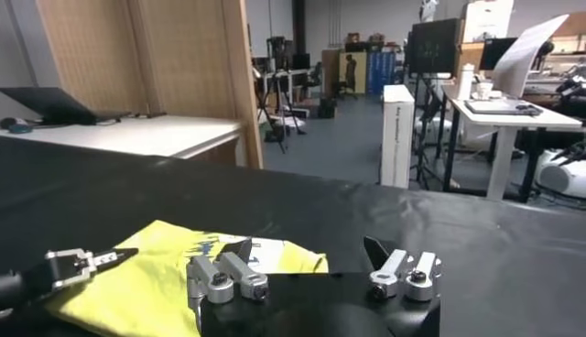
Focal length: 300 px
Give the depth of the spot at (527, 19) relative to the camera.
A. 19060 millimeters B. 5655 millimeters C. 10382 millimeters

B

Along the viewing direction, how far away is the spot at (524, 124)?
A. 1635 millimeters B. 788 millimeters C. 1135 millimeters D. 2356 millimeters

C

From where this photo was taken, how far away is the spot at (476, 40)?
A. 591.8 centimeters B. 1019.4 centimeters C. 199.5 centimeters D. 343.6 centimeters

A

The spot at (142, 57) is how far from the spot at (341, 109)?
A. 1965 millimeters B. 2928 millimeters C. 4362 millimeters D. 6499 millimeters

C

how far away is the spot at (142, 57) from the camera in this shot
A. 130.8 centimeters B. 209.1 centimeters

B

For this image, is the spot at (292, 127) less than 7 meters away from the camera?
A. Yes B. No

A

